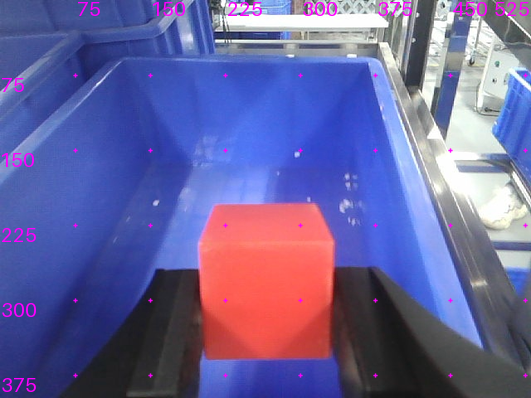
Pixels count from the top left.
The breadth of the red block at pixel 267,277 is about 3.4cm.
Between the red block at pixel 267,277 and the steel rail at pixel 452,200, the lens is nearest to the red block.
